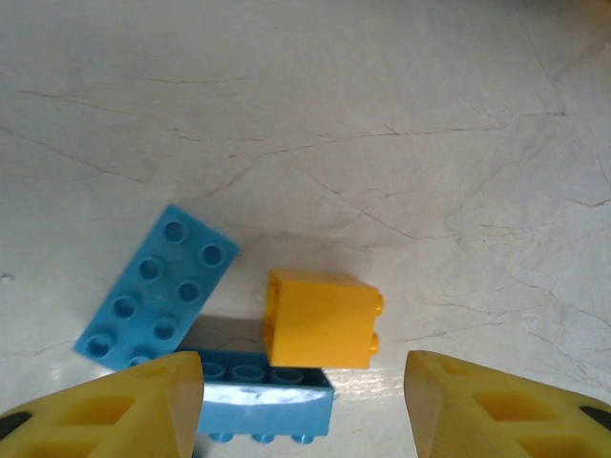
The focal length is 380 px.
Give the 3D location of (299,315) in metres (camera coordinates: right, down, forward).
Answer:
(0.000, 0.031, 0.137)

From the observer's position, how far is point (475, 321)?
189 millimetres

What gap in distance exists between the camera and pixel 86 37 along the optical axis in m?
0.146

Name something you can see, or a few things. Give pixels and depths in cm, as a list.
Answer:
- desk (382, 114): 17.3 cm
- blue brick (267, 401): 13.7 cm
- yellow brick (322, 320): 13.9 cm

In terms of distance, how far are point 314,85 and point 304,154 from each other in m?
0.031

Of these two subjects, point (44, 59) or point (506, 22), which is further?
point (506, 22)

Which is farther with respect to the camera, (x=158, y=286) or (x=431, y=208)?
(x=431, y=208)

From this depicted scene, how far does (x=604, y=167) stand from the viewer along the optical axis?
0.662 ft

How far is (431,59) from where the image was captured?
0.582ft

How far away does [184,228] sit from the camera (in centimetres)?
13.5

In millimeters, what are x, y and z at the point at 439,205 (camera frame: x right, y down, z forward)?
(68, -12, 182)

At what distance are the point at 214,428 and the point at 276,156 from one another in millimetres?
110

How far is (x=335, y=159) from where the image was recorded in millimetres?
170

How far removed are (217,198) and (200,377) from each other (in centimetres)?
8.5

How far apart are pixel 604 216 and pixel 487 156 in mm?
81

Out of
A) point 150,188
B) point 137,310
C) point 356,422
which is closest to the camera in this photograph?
point 137,310

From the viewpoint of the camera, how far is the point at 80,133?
0.483ft

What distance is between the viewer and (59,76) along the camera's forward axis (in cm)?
14.5
